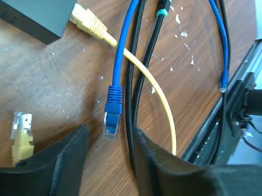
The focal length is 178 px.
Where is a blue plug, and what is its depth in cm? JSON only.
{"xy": [111, 120], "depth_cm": 13.7}
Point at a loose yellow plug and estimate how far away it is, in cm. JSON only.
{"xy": [20, 135], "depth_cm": 11.2}
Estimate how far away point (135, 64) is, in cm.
17.3
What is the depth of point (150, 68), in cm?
20.6
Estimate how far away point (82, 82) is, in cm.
14.9
